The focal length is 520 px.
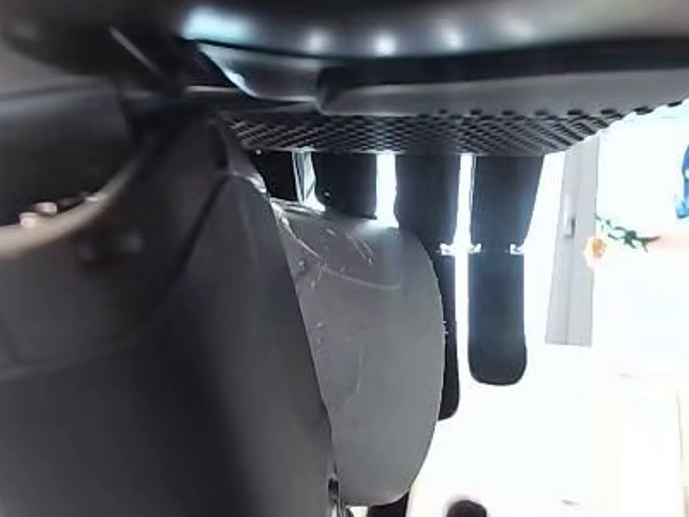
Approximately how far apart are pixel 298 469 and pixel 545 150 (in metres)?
0.067

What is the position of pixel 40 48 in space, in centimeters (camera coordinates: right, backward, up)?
(-2.6, -4.8, 1.8)

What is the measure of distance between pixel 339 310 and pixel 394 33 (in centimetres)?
6.3

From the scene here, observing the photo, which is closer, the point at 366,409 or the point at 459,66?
the point at 459,66

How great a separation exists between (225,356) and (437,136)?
0.149 ft

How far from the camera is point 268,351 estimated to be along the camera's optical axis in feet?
0.223

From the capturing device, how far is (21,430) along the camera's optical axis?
5.0 cm

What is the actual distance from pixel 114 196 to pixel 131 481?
28 millimetres

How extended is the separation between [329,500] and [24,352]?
0.056 metres

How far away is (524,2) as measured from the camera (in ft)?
0.155

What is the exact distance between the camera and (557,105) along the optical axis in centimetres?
6.1

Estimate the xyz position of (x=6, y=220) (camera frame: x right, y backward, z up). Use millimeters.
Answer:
(-29, -48, 3)

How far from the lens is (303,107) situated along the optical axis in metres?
0.063

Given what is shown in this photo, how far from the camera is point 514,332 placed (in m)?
0.141

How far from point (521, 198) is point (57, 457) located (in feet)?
0.345

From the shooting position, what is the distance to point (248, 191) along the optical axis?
6.3 centimetres

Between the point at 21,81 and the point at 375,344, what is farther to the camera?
the point at 375,344

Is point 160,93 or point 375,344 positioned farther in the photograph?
point 375,344

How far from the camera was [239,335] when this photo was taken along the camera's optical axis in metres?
0.062

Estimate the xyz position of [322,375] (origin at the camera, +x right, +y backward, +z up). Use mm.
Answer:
(-4, -102, -22)

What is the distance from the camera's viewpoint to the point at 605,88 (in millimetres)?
57
